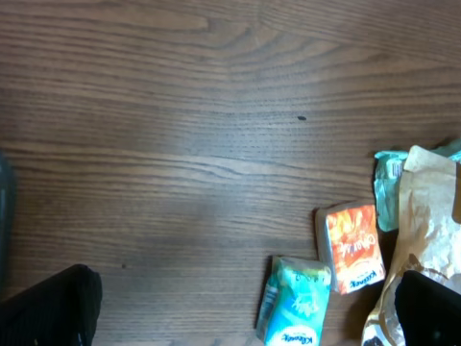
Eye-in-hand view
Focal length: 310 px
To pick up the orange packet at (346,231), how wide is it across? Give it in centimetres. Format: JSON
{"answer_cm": 5.4}
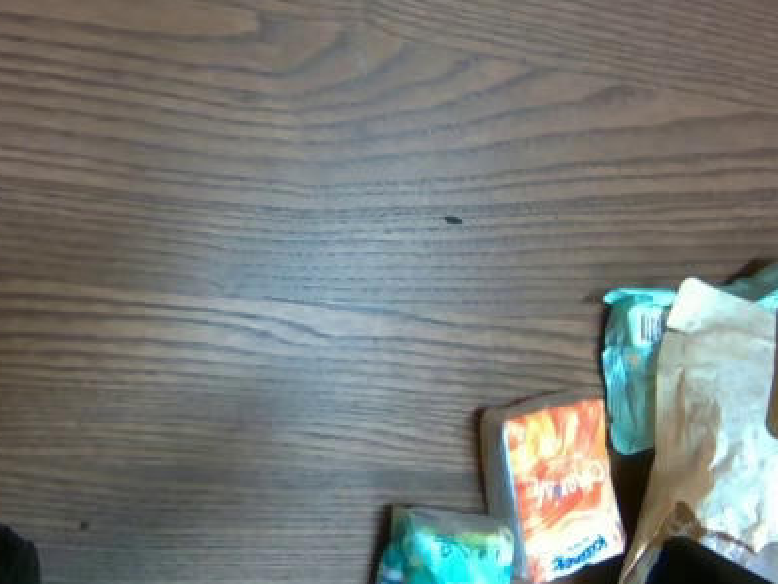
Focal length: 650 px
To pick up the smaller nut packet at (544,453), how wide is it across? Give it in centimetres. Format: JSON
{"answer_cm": 5.5}
